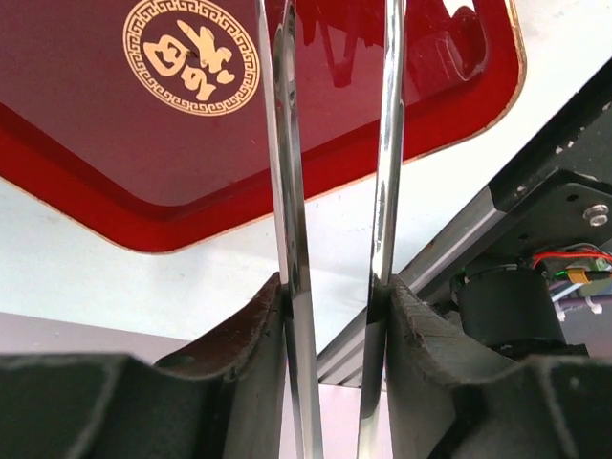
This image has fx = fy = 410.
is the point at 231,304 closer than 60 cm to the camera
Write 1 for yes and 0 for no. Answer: 1
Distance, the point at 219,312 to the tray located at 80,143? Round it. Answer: The distance is about 20 cm.
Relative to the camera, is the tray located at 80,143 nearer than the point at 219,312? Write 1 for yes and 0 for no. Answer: 1
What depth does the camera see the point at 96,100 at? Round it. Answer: Estimated at 20 cm.
